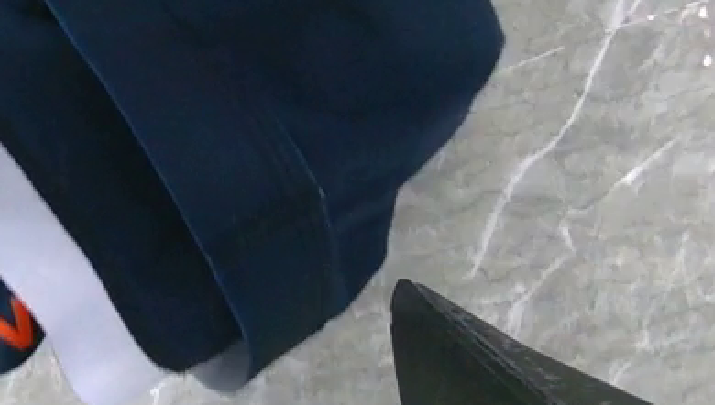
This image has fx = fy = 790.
The spot at (28,59) lies at roughly 17.0 cm from the camera.
When the spot at (307,127) and the spot at (560,367) are compared by camera distance, the farther is the spot at (307,127).
Looking through the camera, the spot at (92,81) is about 17.1 cm away.
The vector from the spot at (281,140) to the spot at (28,59) has a length of 6.1 cm.
Along the camera's viewing axis, the spot at (358,207) is 19.2 cm out.
